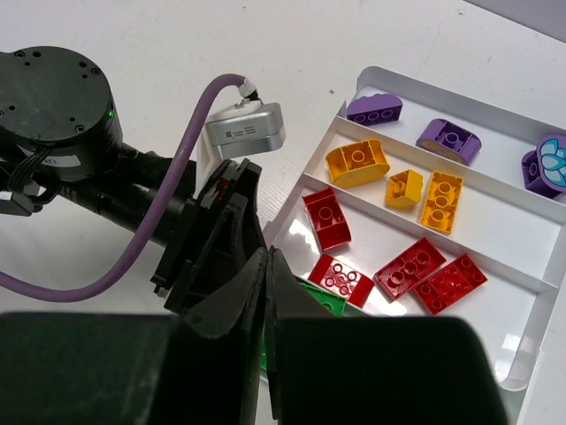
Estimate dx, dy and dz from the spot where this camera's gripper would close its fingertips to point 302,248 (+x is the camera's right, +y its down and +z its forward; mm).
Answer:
(28, 17, 234)

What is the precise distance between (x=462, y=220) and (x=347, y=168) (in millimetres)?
137

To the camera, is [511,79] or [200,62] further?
[200,62]

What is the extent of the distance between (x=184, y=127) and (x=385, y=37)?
0.30 meters

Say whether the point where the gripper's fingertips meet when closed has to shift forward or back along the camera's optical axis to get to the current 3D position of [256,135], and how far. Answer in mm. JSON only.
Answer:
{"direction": "forward", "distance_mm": 55}

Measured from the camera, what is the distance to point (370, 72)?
0.41 metres

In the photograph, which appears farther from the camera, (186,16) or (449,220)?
(186,16)

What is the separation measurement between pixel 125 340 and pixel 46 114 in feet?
0.62

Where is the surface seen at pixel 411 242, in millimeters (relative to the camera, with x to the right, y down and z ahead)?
(137, 26, 368)

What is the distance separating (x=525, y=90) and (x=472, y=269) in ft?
0.79

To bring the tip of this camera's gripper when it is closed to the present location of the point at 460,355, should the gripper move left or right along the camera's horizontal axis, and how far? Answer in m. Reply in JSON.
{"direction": "right", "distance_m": 0.023}

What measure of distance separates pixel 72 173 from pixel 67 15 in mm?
535

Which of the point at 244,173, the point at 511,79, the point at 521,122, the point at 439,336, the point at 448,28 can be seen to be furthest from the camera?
the point at 448,28

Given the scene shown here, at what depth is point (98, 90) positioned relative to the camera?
0.18 meters

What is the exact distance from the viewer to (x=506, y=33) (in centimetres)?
43.9

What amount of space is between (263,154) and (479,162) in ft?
0.82

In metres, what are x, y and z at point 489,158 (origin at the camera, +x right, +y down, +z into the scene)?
(0.233, -0.066, 0.387)

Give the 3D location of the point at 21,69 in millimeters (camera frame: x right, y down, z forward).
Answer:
(-135, -76, 177)

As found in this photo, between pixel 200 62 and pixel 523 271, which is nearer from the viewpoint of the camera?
pixel 523 271

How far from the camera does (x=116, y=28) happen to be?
1.786 feet

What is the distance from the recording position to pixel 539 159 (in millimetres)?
348

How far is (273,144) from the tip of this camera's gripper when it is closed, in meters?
0.08

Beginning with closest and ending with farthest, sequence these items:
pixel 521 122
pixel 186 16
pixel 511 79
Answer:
pixel 521 122, pixel 511 79, pixel 186 16

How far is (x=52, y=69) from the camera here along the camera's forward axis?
0.590 ft

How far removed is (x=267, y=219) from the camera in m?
0.40

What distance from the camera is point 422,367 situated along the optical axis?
0.102 ft

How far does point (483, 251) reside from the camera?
355mm
